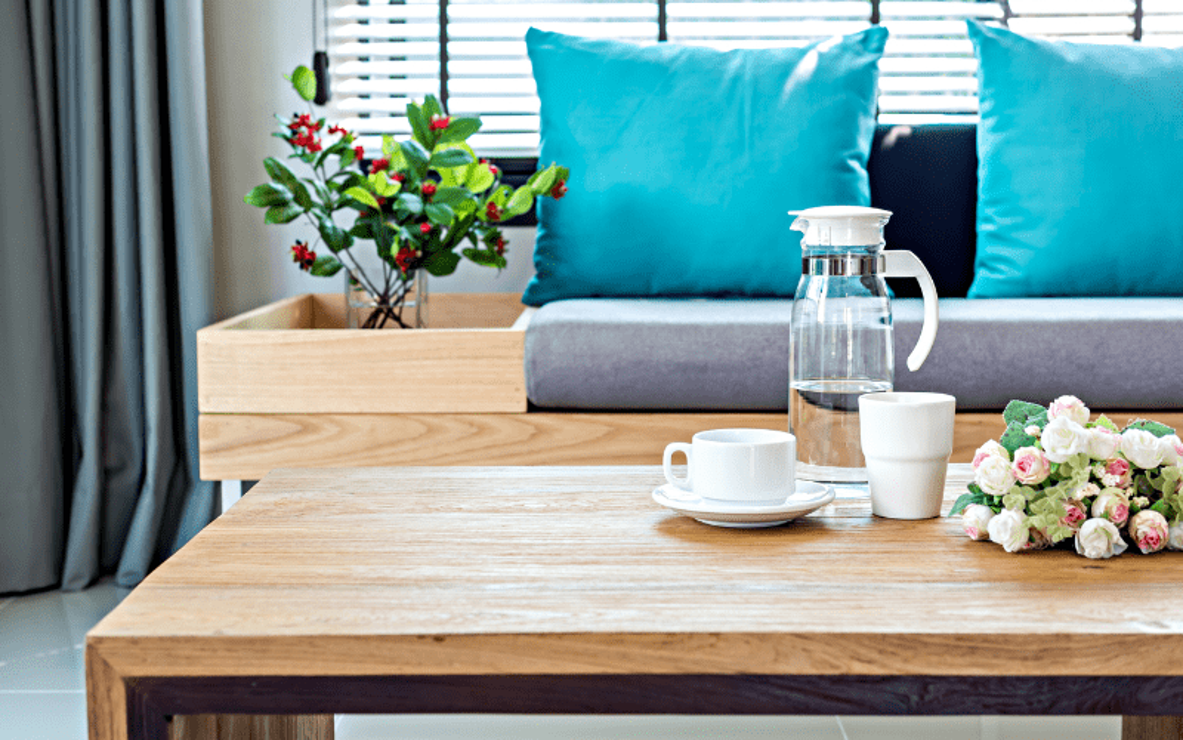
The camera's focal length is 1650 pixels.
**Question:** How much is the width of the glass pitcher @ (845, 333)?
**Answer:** About 13 cm.

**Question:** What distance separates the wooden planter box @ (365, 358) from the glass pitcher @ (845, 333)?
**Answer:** About 89 cm.

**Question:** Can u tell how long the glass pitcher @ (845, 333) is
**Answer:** About 25 cm.

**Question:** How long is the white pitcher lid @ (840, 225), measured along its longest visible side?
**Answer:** About 8 cm.

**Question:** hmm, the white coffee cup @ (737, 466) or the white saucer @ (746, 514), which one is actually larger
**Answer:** The white saucer.

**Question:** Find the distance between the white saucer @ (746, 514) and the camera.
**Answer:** About 133 cm.

